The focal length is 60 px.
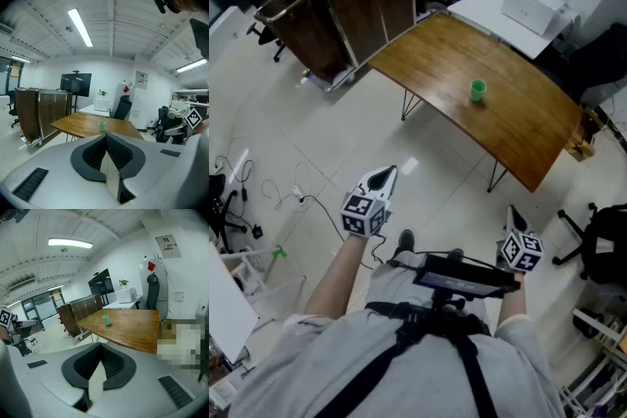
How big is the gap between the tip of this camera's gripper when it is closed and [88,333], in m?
1.88

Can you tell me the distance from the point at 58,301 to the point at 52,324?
206.6 cm

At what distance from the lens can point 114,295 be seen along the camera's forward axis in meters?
2.35

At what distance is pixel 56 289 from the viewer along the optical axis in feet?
13.66

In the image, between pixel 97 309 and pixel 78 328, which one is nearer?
pixel 78 328

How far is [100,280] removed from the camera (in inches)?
72.91

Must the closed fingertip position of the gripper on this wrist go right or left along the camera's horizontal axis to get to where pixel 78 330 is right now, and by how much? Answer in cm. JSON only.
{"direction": "left", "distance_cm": 67.3}

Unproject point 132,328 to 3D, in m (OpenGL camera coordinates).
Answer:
(0.232, -0.122, -0.475)

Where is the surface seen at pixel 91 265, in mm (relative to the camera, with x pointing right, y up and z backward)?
(-578, 2236, -2399)

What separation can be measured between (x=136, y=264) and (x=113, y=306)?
4.931 feet

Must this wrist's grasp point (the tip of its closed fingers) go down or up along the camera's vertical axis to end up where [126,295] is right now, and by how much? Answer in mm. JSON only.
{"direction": "up", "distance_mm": 377}

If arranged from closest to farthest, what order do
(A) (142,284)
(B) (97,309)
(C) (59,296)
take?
(A) (142,284), (B) (97,309), (C) (59,296)

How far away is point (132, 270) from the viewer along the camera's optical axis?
1551 millimetres

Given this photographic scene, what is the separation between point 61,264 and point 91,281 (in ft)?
5.57

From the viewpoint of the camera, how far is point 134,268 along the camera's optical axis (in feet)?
4.87

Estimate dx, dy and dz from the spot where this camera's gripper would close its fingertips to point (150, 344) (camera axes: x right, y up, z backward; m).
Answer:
(0.276, -0.125, -0.185)

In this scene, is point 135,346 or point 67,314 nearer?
point 135,346

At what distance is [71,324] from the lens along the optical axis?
1380 mm

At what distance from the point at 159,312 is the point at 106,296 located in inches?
71.45

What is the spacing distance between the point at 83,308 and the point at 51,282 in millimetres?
4085

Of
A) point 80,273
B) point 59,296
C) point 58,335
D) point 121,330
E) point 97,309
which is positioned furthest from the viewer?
point 59,296

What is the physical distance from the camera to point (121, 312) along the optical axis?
840 mm

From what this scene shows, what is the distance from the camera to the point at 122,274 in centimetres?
181.1

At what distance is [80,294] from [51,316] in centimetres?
319.8

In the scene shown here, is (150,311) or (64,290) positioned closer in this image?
(150,311)

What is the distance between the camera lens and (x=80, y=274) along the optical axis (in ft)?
10.37

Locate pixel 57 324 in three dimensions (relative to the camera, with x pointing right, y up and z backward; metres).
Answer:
(-3.070, -0.773, -3.382)
